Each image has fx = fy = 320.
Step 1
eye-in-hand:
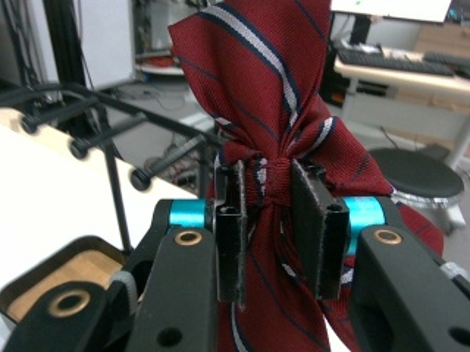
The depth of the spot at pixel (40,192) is 0.4 metres.
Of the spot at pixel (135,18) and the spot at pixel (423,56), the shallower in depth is the spot at pixel (423,56).
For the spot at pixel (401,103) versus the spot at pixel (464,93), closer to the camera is the spot at pixel (464,93).
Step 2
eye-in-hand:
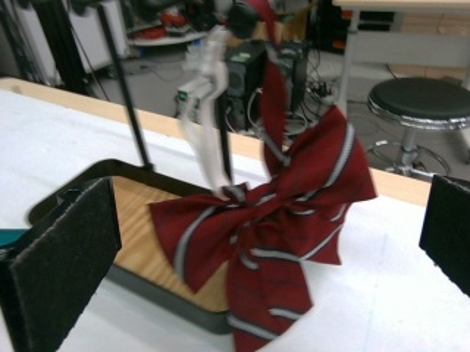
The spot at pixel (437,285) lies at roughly 0.2 metres from the camera.
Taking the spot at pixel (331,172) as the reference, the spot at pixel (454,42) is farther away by 1.3 metres.
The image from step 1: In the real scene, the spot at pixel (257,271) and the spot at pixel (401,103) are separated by 1.7 metres, point to point.
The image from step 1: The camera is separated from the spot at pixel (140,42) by 2.7 metres.
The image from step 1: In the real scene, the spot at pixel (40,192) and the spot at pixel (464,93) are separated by 1.3 metres, point to point.
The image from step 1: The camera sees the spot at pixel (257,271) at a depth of 0.1 metres.
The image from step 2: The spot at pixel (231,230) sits 0.2 metres from the camera.
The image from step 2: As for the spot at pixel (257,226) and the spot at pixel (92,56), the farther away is the spot at pixel (92,56).
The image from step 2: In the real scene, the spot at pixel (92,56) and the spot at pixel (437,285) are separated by 2.4 metres, point to point.
